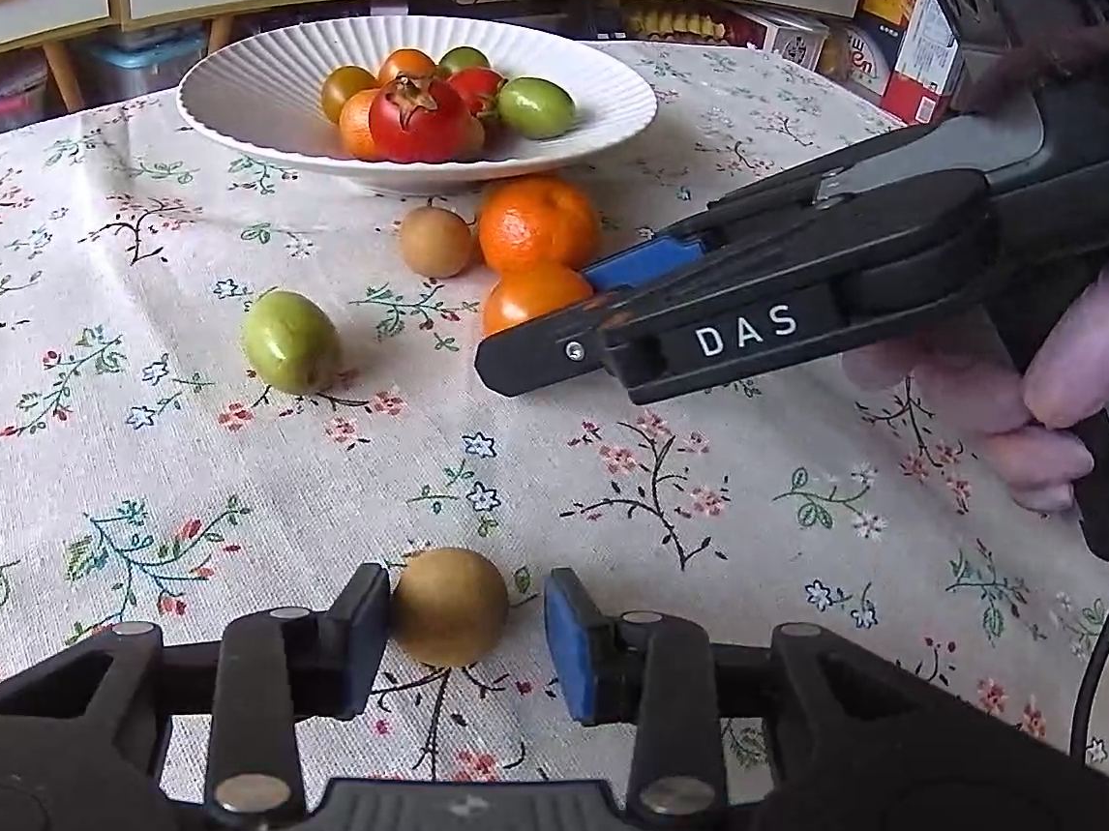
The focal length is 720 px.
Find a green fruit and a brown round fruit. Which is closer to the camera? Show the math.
Green fruit: pixel (288, 340), depth: about 19.3 cm
Brown round fruit: pixel (436, 243), depth: about 24.0 cm
Depths: 19.3 < 24.0
Closer: green fruit
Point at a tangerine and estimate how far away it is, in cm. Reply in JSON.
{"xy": [538, 223], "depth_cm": 23.1}
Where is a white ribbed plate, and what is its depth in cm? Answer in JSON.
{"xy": [257, 76], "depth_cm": 30.4}
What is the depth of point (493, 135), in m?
0.292
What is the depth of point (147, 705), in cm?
8.0
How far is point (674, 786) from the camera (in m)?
0.061
